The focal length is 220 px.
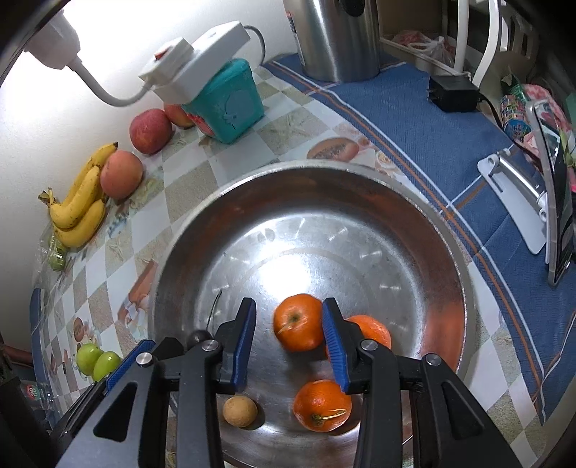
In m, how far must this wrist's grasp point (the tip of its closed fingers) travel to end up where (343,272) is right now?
0.053

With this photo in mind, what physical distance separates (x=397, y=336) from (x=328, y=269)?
0.072 metres

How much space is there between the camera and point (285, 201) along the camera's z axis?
6.99 inches

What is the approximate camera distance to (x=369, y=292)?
14.9 cm

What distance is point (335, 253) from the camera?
0.539 ft

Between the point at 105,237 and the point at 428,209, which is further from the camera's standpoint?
the point at 105,237

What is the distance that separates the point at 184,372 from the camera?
6.2cm

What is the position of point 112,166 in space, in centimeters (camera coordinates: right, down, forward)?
(-24.1, -11.3, 22.0)

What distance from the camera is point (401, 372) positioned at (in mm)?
65

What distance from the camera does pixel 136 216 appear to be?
241 mm

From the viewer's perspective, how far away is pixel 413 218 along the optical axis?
0.131m

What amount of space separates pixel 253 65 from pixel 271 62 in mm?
35

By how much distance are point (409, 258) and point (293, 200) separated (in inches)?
3.99

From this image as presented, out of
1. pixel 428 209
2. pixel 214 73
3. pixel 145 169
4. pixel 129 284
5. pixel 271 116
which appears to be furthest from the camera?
pixel 145 169

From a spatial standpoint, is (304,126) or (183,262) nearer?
(183,262)

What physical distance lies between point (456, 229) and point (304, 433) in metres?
0.201

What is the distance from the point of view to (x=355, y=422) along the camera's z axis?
0.116 meters

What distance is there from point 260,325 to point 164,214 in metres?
0.168

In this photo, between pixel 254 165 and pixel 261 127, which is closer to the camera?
pixel 254 165

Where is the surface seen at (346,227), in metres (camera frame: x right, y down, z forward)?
(0.046, -0.016, 0.167)

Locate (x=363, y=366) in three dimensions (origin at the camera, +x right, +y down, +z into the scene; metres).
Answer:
(0.028, 0.043, 0.069)

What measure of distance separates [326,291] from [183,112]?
30.5 centimetres

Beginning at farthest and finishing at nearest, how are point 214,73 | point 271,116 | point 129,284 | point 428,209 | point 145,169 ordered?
point 145,169, point 271,116, point 129,284, point 214,73, point 428,209

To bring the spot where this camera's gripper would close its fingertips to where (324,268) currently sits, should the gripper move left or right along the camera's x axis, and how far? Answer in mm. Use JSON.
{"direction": "right", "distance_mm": 27}

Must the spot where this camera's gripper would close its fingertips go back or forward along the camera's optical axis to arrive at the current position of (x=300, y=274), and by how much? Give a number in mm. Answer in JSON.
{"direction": "forward", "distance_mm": 37}

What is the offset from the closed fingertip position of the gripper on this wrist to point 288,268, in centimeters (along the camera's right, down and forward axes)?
(0.0, -2.1, 4.1)

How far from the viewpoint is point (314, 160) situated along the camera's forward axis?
0.520 ft
